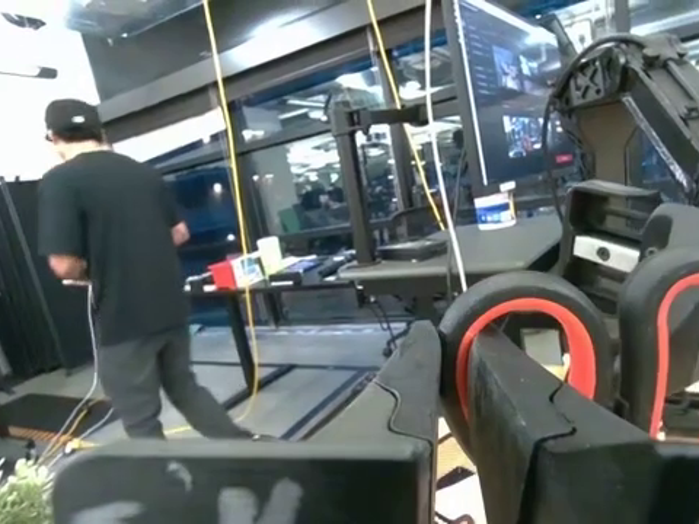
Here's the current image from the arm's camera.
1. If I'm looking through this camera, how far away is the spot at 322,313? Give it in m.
3.805 metres.
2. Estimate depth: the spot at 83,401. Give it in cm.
338.3 centimetres.
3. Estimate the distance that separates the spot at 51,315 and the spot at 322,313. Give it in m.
2.040 metres.
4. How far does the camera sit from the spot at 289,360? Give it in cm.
336.0 centimetres.
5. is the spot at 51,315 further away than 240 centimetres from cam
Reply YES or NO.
YES.
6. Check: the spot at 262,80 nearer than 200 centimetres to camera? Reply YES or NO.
NO.
